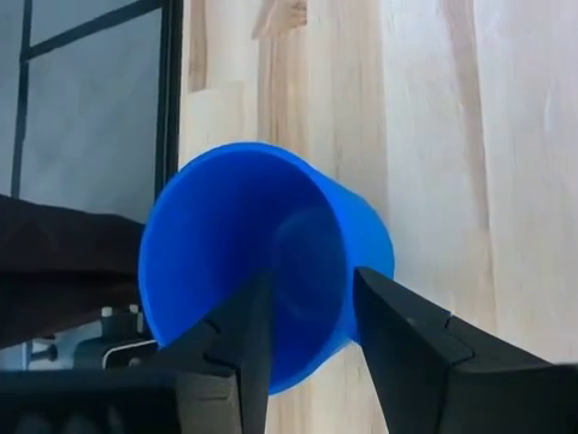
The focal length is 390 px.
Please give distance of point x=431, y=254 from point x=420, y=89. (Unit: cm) Approx. 8.5 cm.
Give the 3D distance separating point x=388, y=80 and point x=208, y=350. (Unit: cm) Approx. 18.8 cm.
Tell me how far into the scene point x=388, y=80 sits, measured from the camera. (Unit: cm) Approx. 21.0 cm.
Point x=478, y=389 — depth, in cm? Approx. 5.4 cm.
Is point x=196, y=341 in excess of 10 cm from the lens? No.
